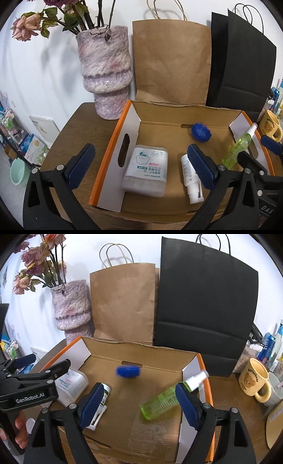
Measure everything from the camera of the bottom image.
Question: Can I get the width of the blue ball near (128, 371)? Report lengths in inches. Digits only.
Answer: 1.1

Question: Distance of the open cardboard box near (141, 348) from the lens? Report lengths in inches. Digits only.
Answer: 10.1

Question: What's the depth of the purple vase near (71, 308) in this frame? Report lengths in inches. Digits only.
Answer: 9.6

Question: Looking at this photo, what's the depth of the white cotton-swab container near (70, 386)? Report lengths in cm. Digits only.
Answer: 17.5

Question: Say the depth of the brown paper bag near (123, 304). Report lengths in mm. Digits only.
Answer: 257

